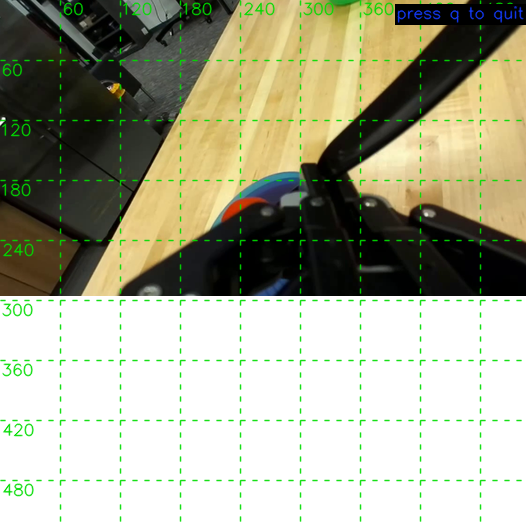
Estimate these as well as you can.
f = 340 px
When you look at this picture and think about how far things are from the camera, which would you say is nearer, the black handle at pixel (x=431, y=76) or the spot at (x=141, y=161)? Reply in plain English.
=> Of the black handle at pixel (x=431, y=76) and the spot at (x=141, y=161), the one in front from the camera's view is the black handle at pixel (x=431, y=76).
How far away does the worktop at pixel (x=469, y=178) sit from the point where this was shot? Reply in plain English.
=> The scene depth at the worktop at pixel (x=469, y=178) is 25cm.
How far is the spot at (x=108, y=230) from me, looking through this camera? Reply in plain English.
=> The camera sees the spot at (x=108, y=230) at a depth of 241cm.
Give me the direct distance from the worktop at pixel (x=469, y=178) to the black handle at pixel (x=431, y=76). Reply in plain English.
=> The direct distance between the worktop at pixel (x=469, y=178) and the black handle at pixel (x=431, y=76) works out to 20cm.
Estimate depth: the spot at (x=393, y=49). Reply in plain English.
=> In this image, the depth of the spot at (x=393, y=49) is roughly 40cm.
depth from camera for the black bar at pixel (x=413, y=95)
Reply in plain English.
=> Seen from the camera, the black bar at pixel (x=413, y=95) lies at a depth of 10cm.
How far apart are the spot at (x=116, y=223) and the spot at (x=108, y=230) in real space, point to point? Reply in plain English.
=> The distance separating the spot at (x=116, y=223) and the spot at (x=108, y=230) is roughly 8cm.
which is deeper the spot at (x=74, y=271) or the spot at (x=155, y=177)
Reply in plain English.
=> In terms of distance to the camera, between the spot at (x=74, y=271) and the spot at (x=155, y=177) the larger belongs to the spot at (x=74, y=271).
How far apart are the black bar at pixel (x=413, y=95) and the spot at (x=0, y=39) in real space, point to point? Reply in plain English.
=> The direct distance between the black bar at pixel (x=413, y=95) and the spot at (x=0, y=39) works out to 257cm.
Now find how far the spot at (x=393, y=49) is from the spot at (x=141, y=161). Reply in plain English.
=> The segment joining the spot at (x=141, y=161) and the spot at (x=393, y=49) has a length of 257cm.
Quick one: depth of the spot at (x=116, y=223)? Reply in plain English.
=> Along the camera's viewing axis, the spot at (x=116, y=223) is 248cm out.
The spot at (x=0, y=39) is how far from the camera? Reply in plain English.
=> The estimated depth of the spot at (x=0, y=39) from the camera is 203cm.
